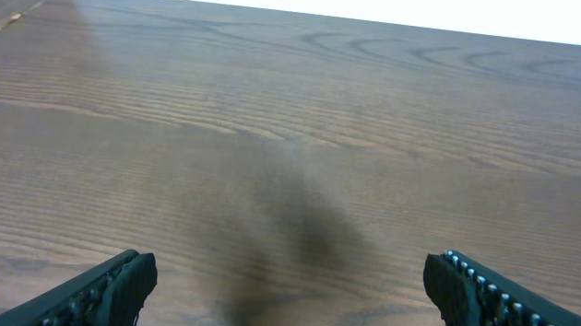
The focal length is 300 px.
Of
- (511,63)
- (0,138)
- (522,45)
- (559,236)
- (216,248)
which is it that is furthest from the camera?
(522,45)

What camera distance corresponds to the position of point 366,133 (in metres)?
0.403

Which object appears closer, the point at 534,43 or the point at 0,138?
the point at 0,138

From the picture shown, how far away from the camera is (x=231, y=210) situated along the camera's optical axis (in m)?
0.324

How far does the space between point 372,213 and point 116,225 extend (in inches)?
10.59

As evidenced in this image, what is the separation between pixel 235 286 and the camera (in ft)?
0.907

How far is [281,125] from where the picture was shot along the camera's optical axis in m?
0.405

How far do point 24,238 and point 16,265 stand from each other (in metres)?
0.028

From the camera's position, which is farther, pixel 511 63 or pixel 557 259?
pixel 511 63

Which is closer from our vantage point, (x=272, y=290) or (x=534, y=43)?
(x=272, y=290)

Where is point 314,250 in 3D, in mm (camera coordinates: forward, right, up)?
(301, 25, -88)

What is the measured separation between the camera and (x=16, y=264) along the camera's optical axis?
279mm

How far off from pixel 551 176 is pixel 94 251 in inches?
20.88

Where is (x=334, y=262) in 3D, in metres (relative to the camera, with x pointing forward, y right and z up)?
(0.294, 0.043, -0.098)

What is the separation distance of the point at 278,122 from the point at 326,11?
1.064ft

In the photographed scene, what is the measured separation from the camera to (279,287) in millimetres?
278

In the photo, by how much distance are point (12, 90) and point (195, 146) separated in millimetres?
290

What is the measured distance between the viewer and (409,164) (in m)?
0.374

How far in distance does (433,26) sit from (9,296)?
28.85 inches

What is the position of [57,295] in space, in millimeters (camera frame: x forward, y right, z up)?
(64, -50, -28)

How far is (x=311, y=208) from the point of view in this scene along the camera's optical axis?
32.9 centimetres

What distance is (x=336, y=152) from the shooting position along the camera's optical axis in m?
0.380

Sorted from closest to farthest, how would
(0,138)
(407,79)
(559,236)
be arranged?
1. (559,236)
2. (0,138)
3. (407,79)
